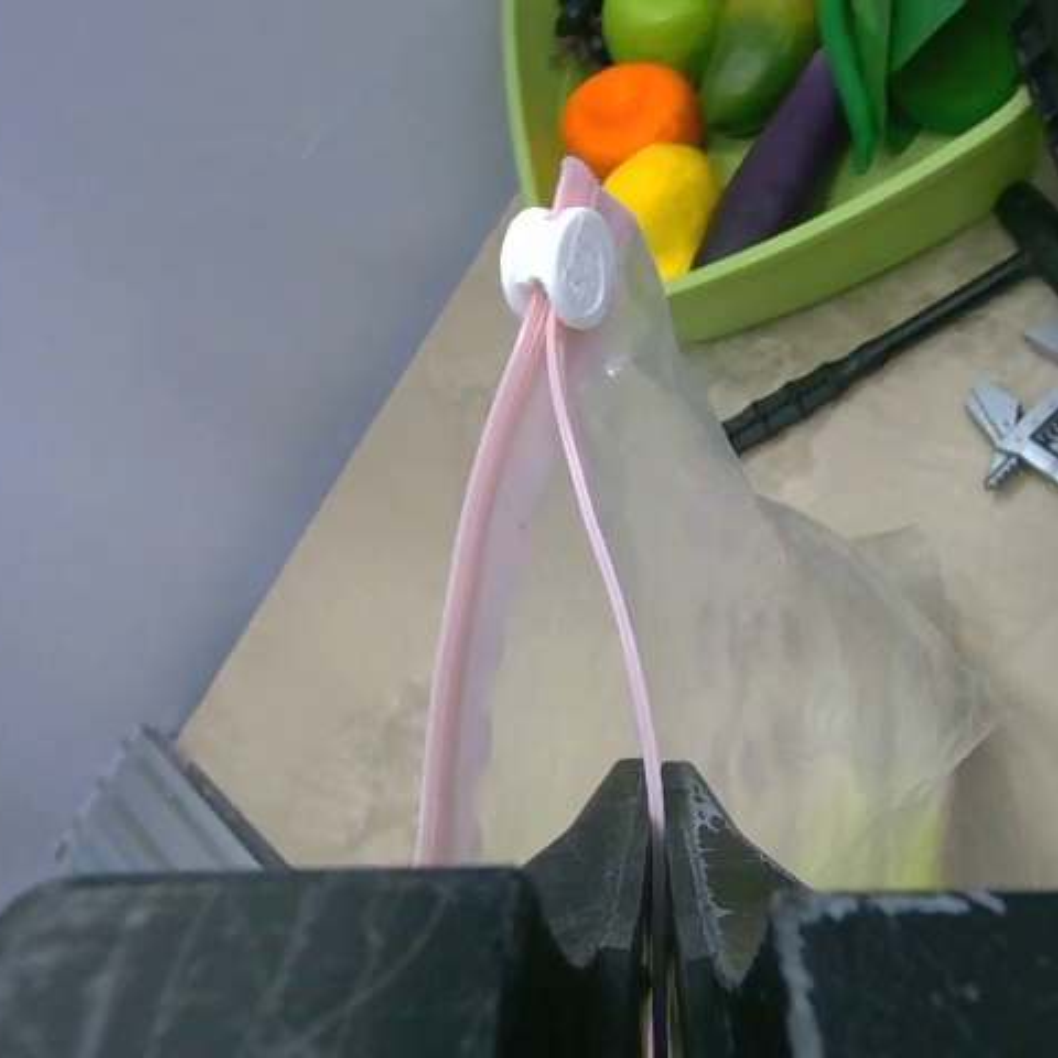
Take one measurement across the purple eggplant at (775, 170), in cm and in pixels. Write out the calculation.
Real span ≈ 4.5 cm
Edges: (747, 153), (818, 197)
Apparent span = sqrt((818 - 747)^2 + (197 - 153)^2) = 84 px
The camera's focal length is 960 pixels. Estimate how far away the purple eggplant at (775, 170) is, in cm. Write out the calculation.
Depth = focal length * real span / apparent span = 960 * 4.5 / 84 = 51.4 cm
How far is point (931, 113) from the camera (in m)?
0.50
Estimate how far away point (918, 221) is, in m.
0.46
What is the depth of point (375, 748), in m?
0.55
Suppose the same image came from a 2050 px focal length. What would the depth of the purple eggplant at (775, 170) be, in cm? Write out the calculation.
Depth = focal length * real span / apparent span = 2050 * 4.5 / 84 = 109.8 cm
